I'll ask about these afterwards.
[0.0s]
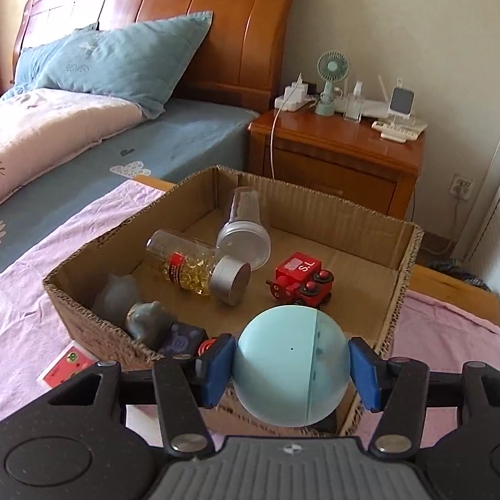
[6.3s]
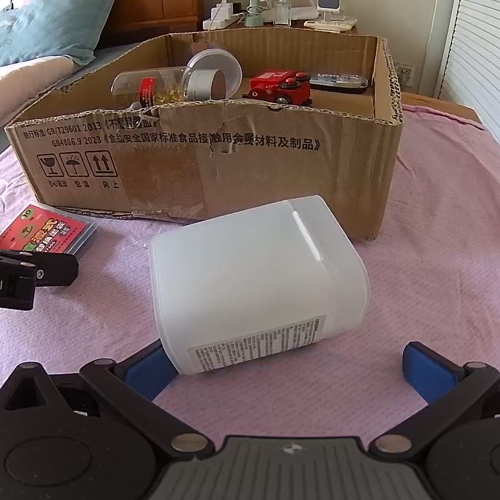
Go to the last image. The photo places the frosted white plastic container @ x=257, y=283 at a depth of 127mm.
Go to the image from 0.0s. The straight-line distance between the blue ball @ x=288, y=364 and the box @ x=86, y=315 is 167mm.
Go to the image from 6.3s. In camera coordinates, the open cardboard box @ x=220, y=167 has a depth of 166mm.
